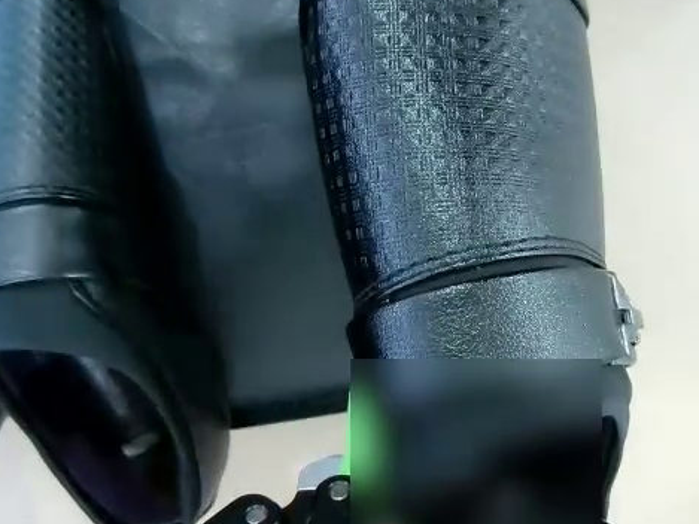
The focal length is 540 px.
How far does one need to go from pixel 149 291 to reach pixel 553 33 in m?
0.146

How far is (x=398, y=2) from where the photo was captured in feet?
0.345

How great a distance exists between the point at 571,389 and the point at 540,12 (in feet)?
0.266

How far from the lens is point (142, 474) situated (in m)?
0.193

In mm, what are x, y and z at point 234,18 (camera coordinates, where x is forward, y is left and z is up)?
(190, 45, 93)

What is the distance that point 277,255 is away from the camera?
23.2 centimetres

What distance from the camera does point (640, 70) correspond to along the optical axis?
0.300 metres

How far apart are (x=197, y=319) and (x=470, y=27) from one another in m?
0.181

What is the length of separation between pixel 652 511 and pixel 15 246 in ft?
1.508

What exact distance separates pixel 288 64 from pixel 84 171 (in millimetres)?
88

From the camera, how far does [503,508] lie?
8.5 cm

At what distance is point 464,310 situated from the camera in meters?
0.098

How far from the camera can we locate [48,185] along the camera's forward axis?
15.2 centimetres

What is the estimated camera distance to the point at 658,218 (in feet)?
1.043

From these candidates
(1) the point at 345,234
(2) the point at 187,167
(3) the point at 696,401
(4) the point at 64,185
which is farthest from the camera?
(3) the point at 696,401

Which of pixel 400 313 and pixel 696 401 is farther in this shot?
pixel 696 401

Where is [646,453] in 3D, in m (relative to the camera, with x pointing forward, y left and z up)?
(0.350, -0.223, -0.145)

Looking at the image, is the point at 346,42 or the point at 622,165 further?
the point at 622,165

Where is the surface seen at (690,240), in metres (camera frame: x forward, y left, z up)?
(0.322, -0.234, 0.016)

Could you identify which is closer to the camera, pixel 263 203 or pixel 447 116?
pixel 447 116

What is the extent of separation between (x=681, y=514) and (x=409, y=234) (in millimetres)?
435

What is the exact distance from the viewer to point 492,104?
0.103 metres

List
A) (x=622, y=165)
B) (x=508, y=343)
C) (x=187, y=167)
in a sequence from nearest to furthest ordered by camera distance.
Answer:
1. (x=508, y=343)
2. (x=187, y=167)
3. (x=622, y=165)
